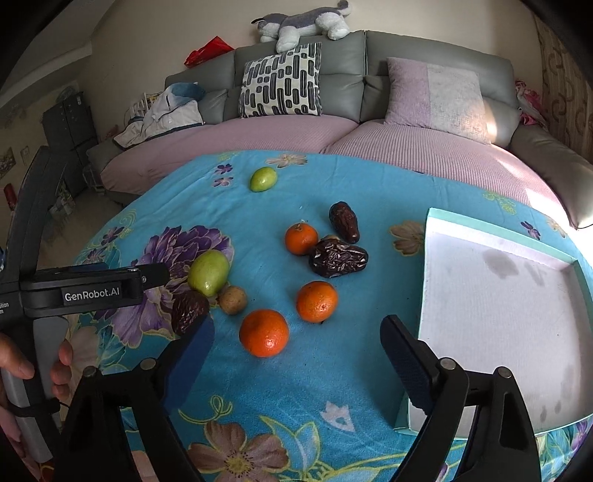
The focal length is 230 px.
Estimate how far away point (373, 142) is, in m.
0.495
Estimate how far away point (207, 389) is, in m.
0.145
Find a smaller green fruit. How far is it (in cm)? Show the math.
Location: (263, 179)
Endpoints: (248, 185), (277, 173)
Size in pixels = √((277 − 248)² + (185 − 173)²) = 31 px
Actual size ≈ 5.1 cm
Distance from the camera = focal length × actual size / size in pixels = 230 × 5.1 / 31 = 37.8 cm
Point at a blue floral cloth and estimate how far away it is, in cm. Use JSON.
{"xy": [334, 371], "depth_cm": 15.3}
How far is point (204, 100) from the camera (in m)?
1.082
